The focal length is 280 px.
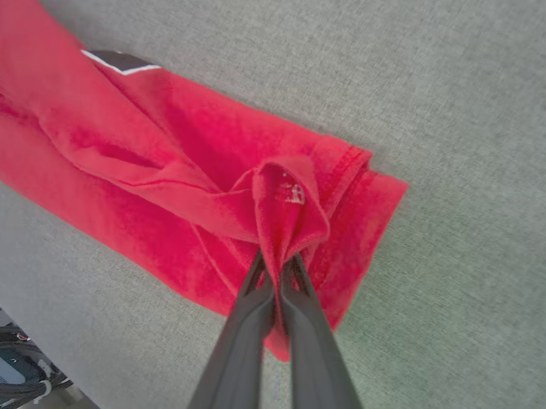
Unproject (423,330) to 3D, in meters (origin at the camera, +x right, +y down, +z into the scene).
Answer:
(0.068, 0.057, 0.125)

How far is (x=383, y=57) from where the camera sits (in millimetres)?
127

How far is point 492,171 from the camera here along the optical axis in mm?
118

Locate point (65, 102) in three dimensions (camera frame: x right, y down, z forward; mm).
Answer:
(-106, -52, 141)

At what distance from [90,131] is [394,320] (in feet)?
0.57

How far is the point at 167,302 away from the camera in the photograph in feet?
0.51

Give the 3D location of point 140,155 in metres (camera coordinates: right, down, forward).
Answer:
(-0.064, -0.024, 0.135)

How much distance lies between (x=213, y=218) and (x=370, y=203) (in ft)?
0.22

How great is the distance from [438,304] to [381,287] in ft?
0.08

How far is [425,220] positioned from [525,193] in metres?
0.04

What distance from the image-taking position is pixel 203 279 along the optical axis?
13.7 centimetres

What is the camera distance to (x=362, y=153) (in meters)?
0.12

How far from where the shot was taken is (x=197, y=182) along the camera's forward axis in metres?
0.13

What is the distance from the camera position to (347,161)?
118 millimetres

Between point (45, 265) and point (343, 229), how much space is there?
0.636 feet

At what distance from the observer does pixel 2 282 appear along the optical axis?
7.77 inches

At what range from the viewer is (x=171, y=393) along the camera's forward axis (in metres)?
0.16

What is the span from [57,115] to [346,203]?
153 millimetres
